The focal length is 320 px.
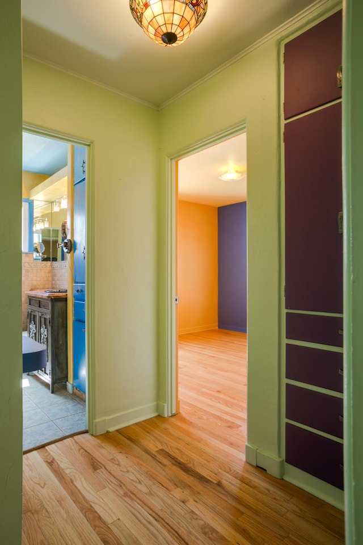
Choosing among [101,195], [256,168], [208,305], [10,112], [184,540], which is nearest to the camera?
[10,112]

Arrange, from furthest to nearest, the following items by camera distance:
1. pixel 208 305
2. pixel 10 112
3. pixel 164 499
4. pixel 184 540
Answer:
pixel 208 305
pixel 164 499
pixel 184 540
pixel 10 112

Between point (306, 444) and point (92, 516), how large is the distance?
1171 millimetres

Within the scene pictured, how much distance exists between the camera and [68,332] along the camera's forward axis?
3.32m

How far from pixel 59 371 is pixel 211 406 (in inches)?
63.3

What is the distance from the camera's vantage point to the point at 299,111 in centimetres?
178

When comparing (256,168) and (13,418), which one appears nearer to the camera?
(13,418)

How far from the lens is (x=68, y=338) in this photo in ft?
10.9

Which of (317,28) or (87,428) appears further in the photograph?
(87,428)

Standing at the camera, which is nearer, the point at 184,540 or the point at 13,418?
the point at 13,418

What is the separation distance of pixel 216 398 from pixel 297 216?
201 centimetres

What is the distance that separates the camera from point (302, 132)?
1774mm

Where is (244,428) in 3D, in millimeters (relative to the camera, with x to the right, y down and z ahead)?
(491, 1209, 2471)

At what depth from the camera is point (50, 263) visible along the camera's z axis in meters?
4.62

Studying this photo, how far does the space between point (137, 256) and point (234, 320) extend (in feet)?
14.9

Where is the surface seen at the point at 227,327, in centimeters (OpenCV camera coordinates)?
(100, 120, 691)

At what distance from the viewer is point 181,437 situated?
91.7 inches

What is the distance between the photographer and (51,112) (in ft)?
7.21

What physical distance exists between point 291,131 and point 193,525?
211 centimetres

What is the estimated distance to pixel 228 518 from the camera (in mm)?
1552

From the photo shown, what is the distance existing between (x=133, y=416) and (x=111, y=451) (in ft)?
1.40

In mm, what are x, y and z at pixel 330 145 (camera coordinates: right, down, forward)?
(777, -665, 1661)

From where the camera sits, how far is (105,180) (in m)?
2.46
